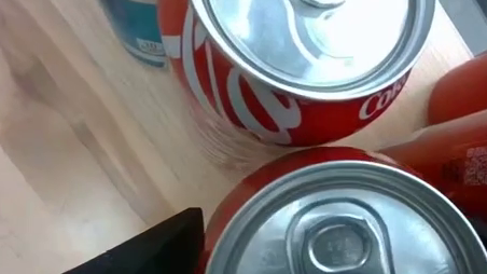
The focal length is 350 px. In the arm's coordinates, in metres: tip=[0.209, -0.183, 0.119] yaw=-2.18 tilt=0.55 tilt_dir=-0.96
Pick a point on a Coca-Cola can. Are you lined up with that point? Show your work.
Coca-Cola can: at (304, 50)
Where the gripper would land: (324, 225)
Error right in the picture ≈ -0.019 m
Error up in the picture ≈ 0.032 m
Picture right, in the arm's axes = (cos(yaw), sin(yaw)) = (cos(-2.18), sin(-2.18)) = (-0.572, -0.820)
Picture up, in the arm's axes = (-sin(yaw), cos(yaw)) = (0.820, -0.572)
Move = error right * picture right + error up * picture up = -0.019 * (-0.572, -0.820) + 0.032 * (0.820, -0.572) = (0.037, -0.003) m
New position = tip + move = (0.209, -0.183) + (0.037, -0.003) = (0.246, -0.186) m
Length of the move = sqrt(0.037^2 + (-0.003)^2) = 0.037 m
Lined up (within 0.02 m)? 0.037 >= 0.02, so no
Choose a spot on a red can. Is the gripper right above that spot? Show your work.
Red can: at (349, 263)
Where the gripper would land: (324, 225)
Error right in the picture ≈ -0.007 m (measured in the arm's xy plane; from this camera angle, the point appears right of the landing spot)
Error up in the picture ≈ -0.007 m
Picture right, in the arm's axes = (cos(yaw), sin(yaw)) = (cos(-2.18), sin(-2.18)) = (-0.572, -0.820)
Picture up, in the arm's axes = (-sin(yaw), cos(yaw)) = (0.820, -0.572)
Move = error right * picture right + error up * picture up = -0.007 * (-0.572, -0.820) + (-0.007) * (0.820, -0.572) = (-0.002, 0.010) m
New position = tip + move = (0.209, -0.183) + (-0.002, 0.010) = (0.207, -0.173) m
Length of the move = sqrt((-0.002)^2 + 0.010^2) = 0.010 m
Lined up (within 0.02 m)? 0.010 < 0.02, so yes
